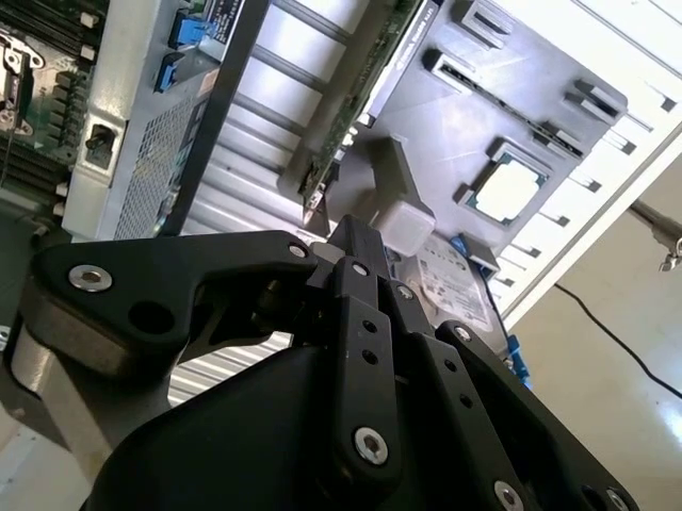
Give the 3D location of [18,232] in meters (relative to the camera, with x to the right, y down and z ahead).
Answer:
(-0.254, -0.018, 0.330)

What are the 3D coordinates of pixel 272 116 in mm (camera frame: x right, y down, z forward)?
(-55, -113, 344)

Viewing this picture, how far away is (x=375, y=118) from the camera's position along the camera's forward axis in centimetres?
26.9

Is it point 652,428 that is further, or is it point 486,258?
point 652,428

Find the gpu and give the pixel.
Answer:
[357,111]

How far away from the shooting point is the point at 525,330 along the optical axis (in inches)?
64.67

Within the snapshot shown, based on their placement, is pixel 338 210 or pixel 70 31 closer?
pixel 70 31

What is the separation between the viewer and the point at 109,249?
77mm

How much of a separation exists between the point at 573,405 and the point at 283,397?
2.198 m

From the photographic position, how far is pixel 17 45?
296 millimetres

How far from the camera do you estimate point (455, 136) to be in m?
0.345

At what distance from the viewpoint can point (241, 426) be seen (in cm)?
6.4

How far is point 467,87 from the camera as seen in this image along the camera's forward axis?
301 millimetres

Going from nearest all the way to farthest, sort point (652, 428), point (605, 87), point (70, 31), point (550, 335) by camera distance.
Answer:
point (70, 31) → point (605, 87) → point (550, 335) → point (652, 428)

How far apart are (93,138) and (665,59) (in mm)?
396

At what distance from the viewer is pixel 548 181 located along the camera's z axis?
0.356m

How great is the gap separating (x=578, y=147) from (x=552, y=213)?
0.078 meters

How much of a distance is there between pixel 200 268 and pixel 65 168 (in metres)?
0.333
